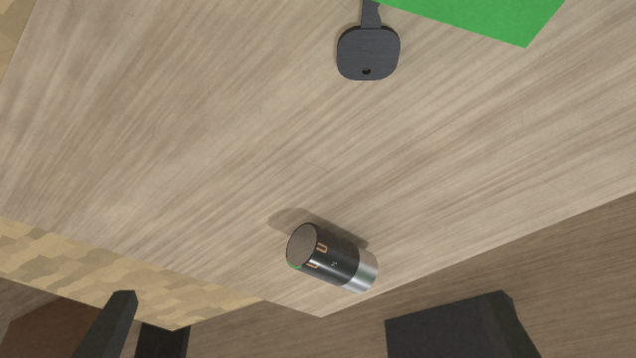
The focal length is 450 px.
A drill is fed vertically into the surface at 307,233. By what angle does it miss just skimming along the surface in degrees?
0
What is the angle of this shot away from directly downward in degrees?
53
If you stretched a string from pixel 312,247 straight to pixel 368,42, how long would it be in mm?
147
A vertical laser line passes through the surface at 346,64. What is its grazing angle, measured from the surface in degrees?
90
